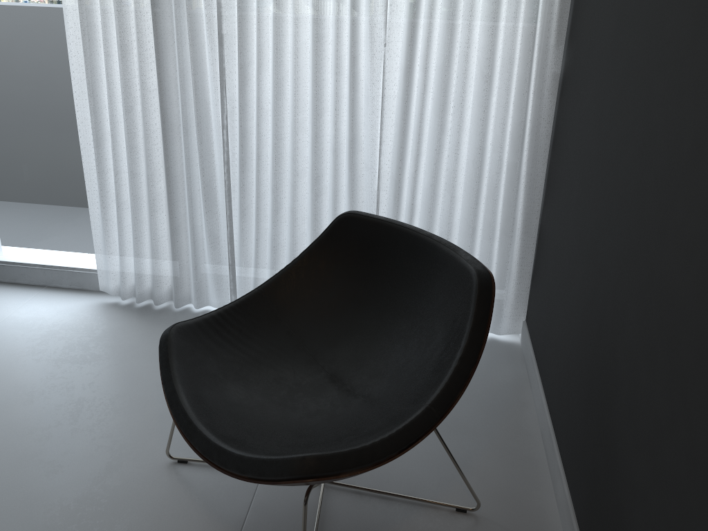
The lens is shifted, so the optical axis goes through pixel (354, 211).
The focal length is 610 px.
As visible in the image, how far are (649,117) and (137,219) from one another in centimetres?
200

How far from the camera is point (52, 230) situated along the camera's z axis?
110 inches

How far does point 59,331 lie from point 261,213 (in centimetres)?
95

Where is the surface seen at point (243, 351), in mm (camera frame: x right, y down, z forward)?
(-322, 410, 1783)

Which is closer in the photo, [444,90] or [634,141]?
[634,141]

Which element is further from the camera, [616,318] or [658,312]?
[616,318]

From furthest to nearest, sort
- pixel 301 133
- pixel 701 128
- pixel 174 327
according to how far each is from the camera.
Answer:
pixel 301 133 → pixel 174 327 → pixel 701 128

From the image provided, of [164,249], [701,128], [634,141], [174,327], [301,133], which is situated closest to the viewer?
[701,128]

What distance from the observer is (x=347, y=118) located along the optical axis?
233 cm

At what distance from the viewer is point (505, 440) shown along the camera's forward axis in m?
1.97

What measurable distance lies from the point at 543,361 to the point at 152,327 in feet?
5.09

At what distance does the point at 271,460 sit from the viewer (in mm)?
1270

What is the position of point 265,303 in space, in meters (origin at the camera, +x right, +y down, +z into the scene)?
(-0.27, 0.29, 1.89)

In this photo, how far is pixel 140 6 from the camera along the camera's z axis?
2.26 meters

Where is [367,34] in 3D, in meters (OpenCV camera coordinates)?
(0.05, -0.63, 2.19)

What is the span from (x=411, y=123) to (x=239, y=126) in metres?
0.65

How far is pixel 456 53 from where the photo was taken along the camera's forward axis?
7.19ft

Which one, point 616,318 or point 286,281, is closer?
point 616,318

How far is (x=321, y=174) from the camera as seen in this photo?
2388 mm

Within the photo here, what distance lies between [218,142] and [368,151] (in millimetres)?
594

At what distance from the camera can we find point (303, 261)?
194cm

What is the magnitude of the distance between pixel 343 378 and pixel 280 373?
0.18 metres

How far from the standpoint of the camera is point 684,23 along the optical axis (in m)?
1.12
